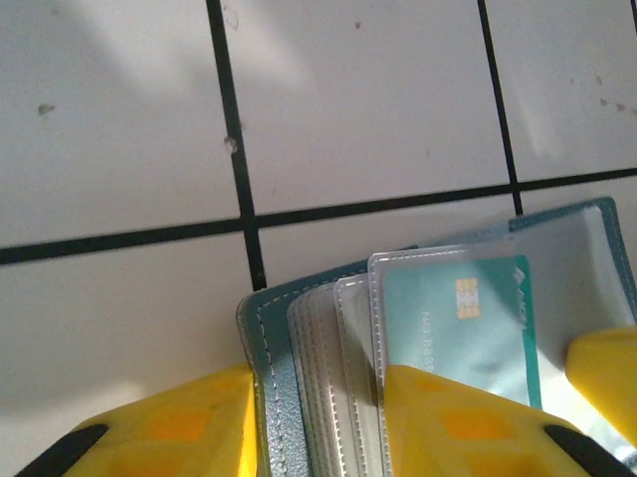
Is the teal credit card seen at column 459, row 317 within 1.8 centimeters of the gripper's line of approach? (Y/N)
N
